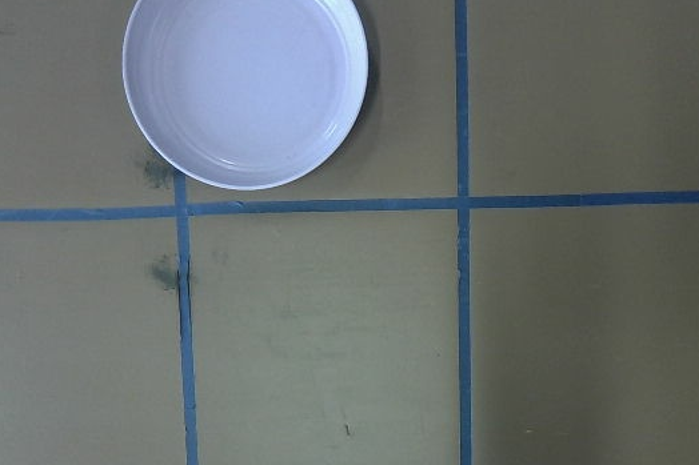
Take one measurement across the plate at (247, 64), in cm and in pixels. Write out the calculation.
Physical span ≈ 19.4 cm
Edge pixels: (124, 82), (366, 82)
Span in pixels = 366 − 124 = 242 px
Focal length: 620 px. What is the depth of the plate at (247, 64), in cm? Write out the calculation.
Distance = focal length × physical span / span in pixels = 620 × 19.4 / 242 = 49.7 cm
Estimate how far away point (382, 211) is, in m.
0.520
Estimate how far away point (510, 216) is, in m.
0.516
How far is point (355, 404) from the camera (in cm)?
53.2
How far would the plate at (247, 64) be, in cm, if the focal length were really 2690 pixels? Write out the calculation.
Distance = focal length × physical span / span in pixels = 2690 × 19.4 / 242 = 215.6 cm
